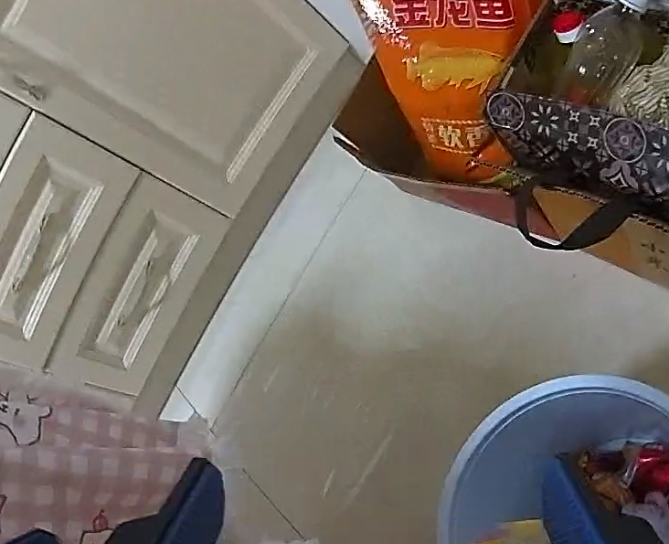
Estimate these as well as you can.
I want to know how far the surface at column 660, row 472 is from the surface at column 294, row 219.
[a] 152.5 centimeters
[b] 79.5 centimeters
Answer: b
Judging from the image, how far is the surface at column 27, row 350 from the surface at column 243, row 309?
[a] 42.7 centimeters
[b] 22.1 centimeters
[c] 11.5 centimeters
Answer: a
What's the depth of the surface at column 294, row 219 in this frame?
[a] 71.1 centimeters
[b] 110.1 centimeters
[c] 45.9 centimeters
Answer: b
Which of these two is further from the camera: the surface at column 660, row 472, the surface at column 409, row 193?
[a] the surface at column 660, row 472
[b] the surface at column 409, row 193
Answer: b
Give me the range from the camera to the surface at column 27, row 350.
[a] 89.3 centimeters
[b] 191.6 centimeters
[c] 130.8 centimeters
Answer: a
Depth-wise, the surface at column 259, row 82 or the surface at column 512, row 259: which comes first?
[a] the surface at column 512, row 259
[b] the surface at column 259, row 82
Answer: a
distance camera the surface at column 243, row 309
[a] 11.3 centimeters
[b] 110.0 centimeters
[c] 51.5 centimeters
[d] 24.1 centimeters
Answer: b
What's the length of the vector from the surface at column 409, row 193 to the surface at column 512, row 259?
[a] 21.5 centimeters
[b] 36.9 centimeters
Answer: a
